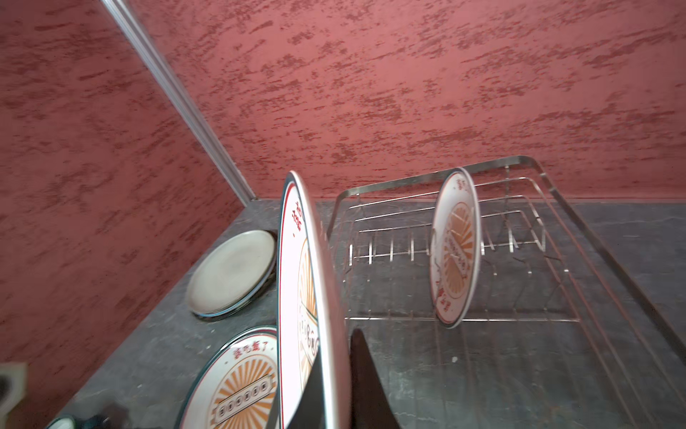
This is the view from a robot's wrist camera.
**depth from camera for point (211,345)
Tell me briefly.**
It's 17.6 inches away.

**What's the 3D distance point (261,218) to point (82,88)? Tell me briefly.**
Approximately 18.4 inches.

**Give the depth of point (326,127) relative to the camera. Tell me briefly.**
21.3 inches, roughly.

